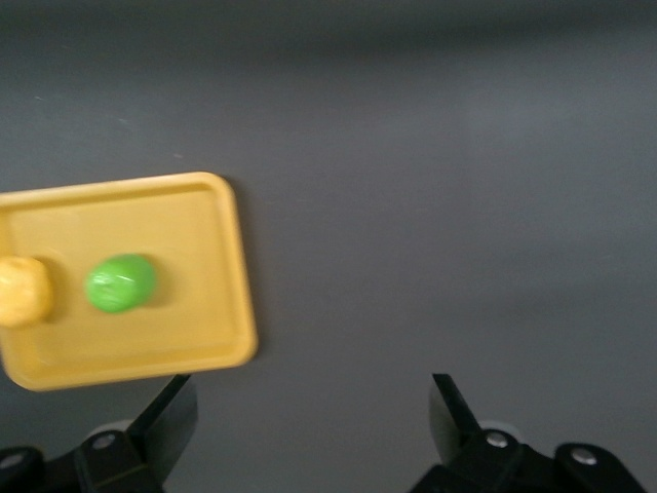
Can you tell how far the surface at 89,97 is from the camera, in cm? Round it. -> 50 cm
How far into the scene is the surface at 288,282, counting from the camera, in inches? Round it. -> 22 in
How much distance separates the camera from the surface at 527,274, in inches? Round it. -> 23 in
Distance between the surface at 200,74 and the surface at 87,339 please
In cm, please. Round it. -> 39 cm
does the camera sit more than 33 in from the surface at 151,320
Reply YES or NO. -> NO
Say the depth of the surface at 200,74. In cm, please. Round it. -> 50 cm
